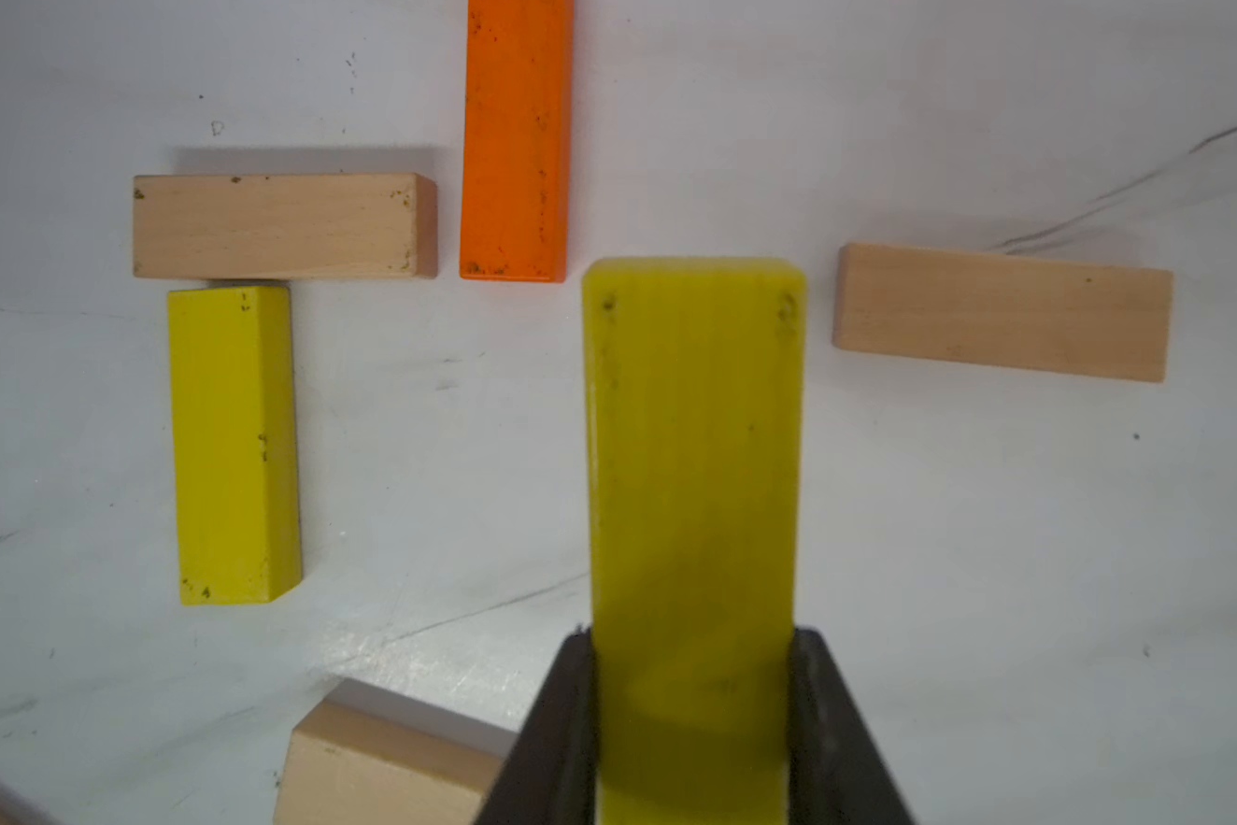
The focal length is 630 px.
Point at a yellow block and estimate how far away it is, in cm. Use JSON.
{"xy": [691, 327], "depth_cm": 7.9}
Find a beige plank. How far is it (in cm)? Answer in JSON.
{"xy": [972, 307], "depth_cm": 17.5}
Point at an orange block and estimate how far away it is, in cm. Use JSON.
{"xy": [517, 63], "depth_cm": 18.2}
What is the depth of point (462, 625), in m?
0.196
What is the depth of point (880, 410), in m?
0.188
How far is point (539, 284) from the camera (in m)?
0.195
